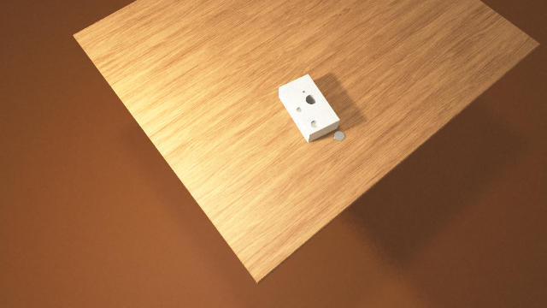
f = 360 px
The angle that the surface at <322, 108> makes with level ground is 0°.
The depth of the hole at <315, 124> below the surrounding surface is 0.008 m.
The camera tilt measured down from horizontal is 67°.
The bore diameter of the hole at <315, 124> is 0.019 m.
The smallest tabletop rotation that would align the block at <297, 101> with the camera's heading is 28°.
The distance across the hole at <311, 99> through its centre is 0.026 m.
